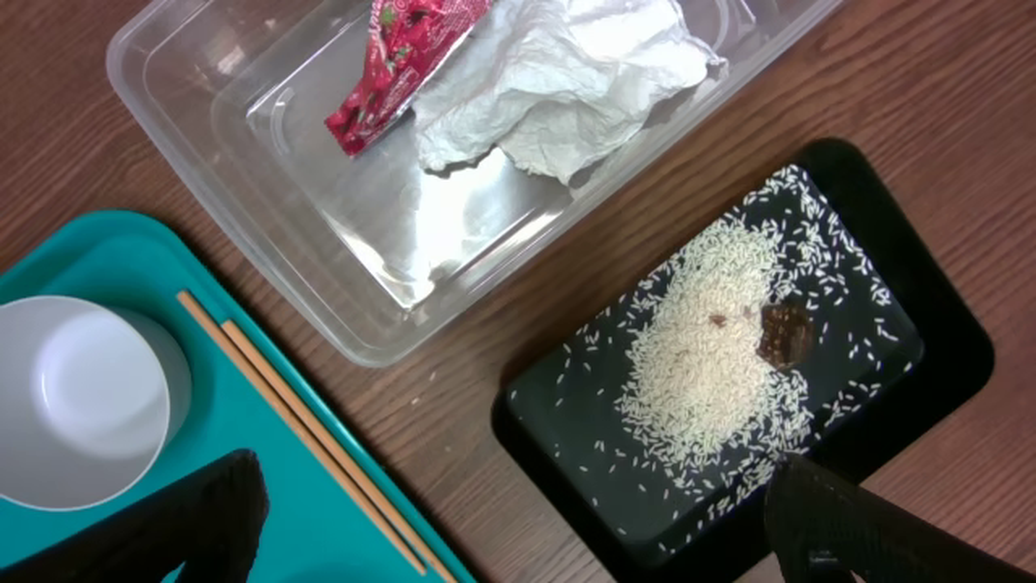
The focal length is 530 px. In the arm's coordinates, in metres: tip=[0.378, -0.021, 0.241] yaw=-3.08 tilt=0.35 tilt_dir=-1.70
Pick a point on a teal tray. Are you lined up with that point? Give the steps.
Teal tray: pixel (117, 261)
Spot straight below the gripper: (488, 310)
Offset right in the picture ≈ -0.233 m
Offset up in the picture ≈ 0.031 m
Picture right, in the arm's axes = (cos(yaw), sin(yaw)) = (cos(-3.08), sin(-3.08)) = (-0.998, -0.062)
Picture up, in the arm's axes = (-sin(yaw), cos(yaw)) = (0.062, -0.998)
Move = offset right × picture right + offset up × picture up = -0.233 × (-0.998, -0.062) + 0.031 × (0.062, -0.998) = (0.234, -0.016) m
Target = tip + move = (0.378, -0.021) + (0.234, -0.016) = (0.612, -0.037) m
Length of the move = √(0.234² + (-0.016)²) = 0.235 m
Lined up (within 0.02 m)? 0.235 ≥ 0.02, so no
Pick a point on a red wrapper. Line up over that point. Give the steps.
Red wrapper: pixel (418, 26)
Spot straight below the gripper: (488, 310)
Offset right in the picture ≈ -0.039 m
Offset up in the picture ≈ 0.162 m
Picture right, in the arm's axes = (cos(yaw), sin(yaw)) = (cos(-3.08), sin(-3.08)) = (-0.998, -0.062)
Picture up, in the arm's axes = (-sin(yaw), cos(yaw)) = (0.062, -0.998)
Move = offset right × picture right + offset up × picture up = -0.039 × (-0.998, -0.062) + 0.162 × (0.062, -0.998) = (0.049, -0.159) m
Target = tip + move = (0.378, -0.021) + (0.049, -0.159) = (0.427, -0.180) m
Length of the move = √(0.049² + (-0.159)²) = 0.166 m
Lined up before moving (within 0.02 m)? 0.166 ≥ 0.02, so no
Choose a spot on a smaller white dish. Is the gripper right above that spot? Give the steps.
Smaller white dish: pixel (94, 373)
Spot straight below the gripper: (488, 310)
Offset right in the picture ≈ -0.247 m
Offset up in the picture ≈ -0.038 m
Picture right, in the arm's axes = (cos(yaw), sin(yaw)) = (cos(-3.08), sin(-3.08)) = (-0.998, -0.062)
Picture up, in the arm's axes = (-sin(yaw), cos(yaw)) = (0.062, -0.998)
Move = offset right × picture right + offset up × picture up = -0.247 × (-0.998, -0.062) + (-0.038) × (0.062, -0.998) = (0.244, 0.053) m
Target = tip + move = (0.378, -0.021) + (0.244, 0.053) = (0.622, 0.032) m
Length of the move = √(0.244² + 0.053²) = 0.250 m
Lined up (within 0.02 m)? 0.250 ≥ 0.02, so no
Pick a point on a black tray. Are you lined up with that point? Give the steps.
Black tray: pixel (947, 348)
Spot straight below the gripper: (488, 310)
Offset right in the picture ≈ 0.304 m
Offset up in the picture ≈ -0.025 m
Picture right, in the arm's axes = (cos(yaw), sin(yaw)) = (cos(-3.08), sin(-3.08)) = (-0.998, -0.062)
Picture up, in the arm's axes = (-sin(yaw), cos(yaw)) = (0.062, -0.998)
Move = offset right × picture right + offset up × picture up = 0.304 × (-0.998, -0.062) + (-0.025) × (0.062, -0.998) = (-0.305, 0.006) m
Target = tip + move = (0.378, -0.021) + (-0.305, 0.006) = (0.073, -0.015) m
Length of the move = √((-0.305)² + 0.006²) = 0.305 m
Lined up (within 0.02 m)? 0.305 ≥ 0.02, so no
